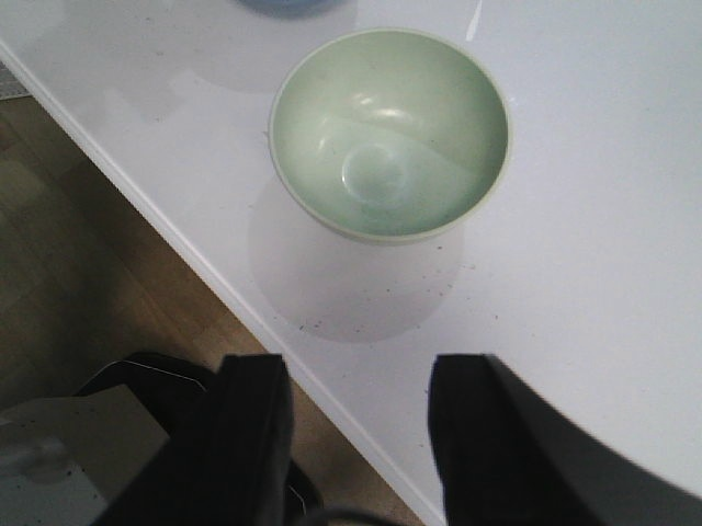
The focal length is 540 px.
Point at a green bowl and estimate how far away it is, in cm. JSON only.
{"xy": [388, 134], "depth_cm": 34.3}
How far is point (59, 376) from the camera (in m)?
1.149
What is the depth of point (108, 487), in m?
0.666
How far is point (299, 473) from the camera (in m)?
1.021
